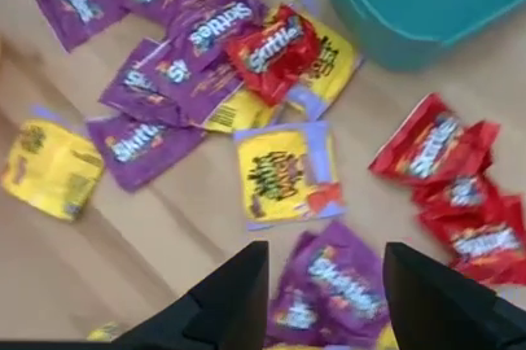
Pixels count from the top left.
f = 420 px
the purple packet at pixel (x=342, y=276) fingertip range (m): 0.206
